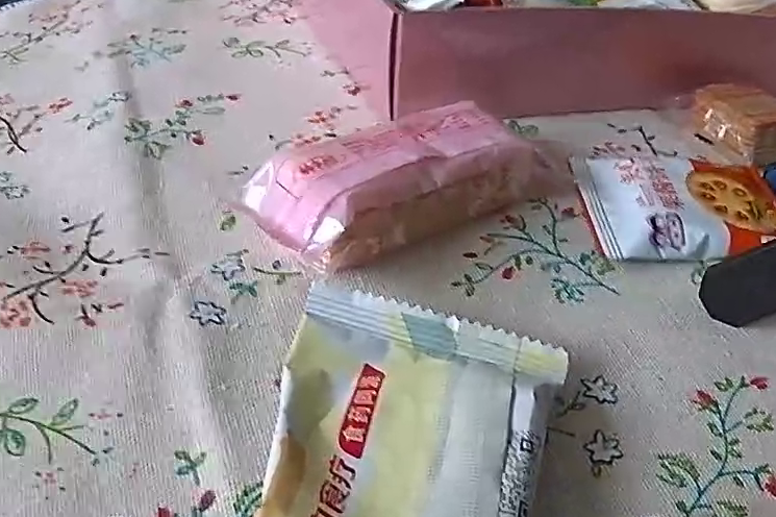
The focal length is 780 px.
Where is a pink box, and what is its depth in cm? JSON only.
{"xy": [620, 58], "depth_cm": 27.6}
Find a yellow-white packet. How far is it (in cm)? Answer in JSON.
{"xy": [411, 491], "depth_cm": 15.3}
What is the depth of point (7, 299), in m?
0.20
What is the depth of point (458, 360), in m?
0.17
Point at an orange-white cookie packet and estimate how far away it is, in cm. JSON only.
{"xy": [682, 204], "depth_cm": 22.5}
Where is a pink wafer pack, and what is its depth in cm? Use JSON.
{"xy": [401, 183], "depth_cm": 20.5}
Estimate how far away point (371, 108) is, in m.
0.28
